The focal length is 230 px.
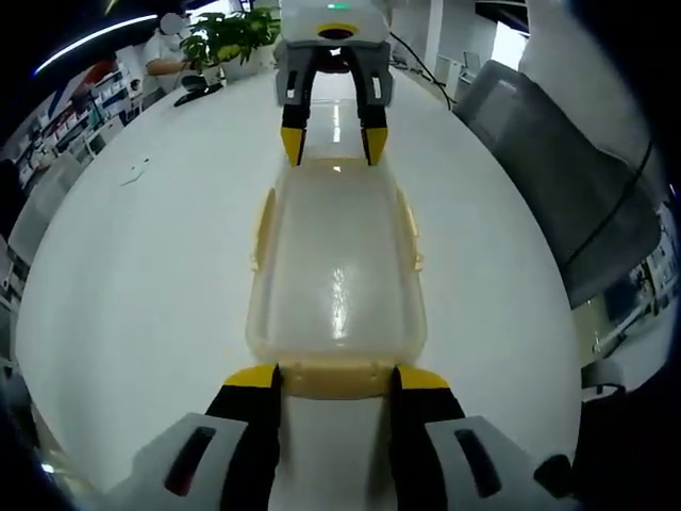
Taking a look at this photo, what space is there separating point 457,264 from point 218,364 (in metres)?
0.19

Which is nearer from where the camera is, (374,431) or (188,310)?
(374,431)

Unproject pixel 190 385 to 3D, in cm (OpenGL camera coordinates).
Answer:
(-10.0, -8.3, -11.2)

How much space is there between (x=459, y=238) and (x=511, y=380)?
12.7 centimetres

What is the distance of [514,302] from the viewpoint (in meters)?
0.14

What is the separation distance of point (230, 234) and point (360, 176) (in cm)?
13.0

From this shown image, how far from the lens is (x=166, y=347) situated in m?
0.12

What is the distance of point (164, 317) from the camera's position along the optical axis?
0.14 meters

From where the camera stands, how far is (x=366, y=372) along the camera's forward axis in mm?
110

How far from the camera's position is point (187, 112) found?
0.38 m

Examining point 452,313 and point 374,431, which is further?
point 452,313

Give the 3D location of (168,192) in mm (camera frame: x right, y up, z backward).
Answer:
(-208, 88, -210)

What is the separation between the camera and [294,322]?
0.13 metres

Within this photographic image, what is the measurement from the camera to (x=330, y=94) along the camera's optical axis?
0.35 m

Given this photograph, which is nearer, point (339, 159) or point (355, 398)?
point (355, 398)

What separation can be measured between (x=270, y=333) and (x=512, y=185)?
33.2 centimetres

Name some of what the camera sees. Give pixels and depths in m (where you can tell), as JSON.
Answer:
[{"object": "end latch", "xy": [335, 380], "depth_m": 0.110}, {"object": "clear food container", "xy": [335, 272]}, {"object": "white round table", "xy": [138, 277]}, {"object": "potted plant", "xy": [225, 37]}]

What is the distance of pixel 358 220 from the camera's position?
0.17 meters
